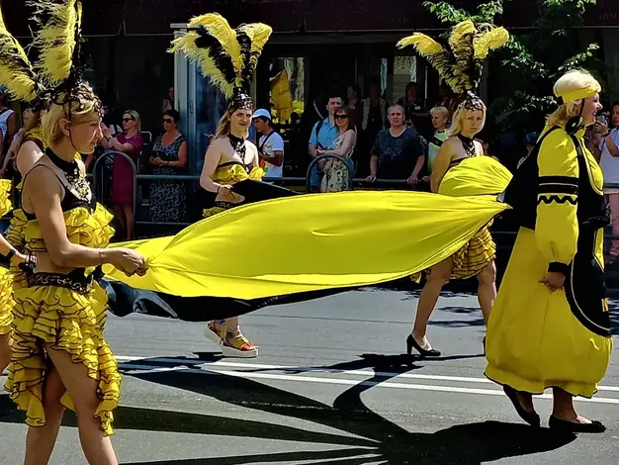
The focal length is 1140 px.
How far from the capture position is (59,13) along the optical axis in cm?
495

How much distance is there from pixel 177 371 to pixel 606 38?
1339 centimetres

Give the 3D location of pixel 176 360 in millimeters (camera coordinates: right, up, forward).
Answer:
(-1028, -990, 8806)

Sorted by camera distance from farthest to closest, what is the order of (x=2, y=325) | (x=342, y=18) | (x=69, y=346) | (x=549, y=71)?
(x=342, y=18)
(x=549, y=71)
(x=2, y=325)
(x=69, y=346)

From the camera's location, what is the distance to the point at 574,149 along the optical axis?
652 centimetres

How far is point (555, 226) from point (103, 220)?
8.79ft

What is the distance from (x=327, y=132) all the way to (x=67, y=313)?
11.2m

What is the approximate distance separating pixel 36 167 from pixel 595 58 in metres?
12.8

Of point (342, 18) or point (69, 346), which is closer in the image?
point (69, 346)

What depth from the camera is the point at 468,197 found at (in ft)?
23.4

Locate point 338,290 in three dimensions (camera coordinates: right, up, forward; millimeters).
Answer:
(169, -335, 6615)

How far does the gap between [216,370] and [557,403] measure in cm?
277

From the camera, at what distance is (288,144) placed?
20419 mm

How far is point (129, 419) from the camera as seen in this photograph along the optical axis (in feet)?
23.1

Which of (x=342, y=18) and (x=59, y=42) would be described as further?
(x=342, y=18)

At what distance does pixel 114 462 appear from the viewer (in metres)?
4.86

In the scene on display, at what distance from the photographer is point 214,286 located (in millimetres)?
5974

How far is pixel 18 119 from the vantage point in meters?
18.6

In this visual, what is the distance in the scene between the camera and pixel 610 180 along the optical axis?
13.9 m

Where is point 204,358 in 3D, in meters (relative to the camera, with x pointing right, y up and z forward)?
(-0.82, -0.98, 8.90)

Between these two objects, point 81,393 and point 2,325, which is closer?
point 81,393

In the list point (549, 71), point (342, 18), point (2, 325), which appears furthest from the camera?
point (342, 18)

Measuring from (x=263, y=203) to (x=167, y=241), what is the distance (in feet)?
2.44
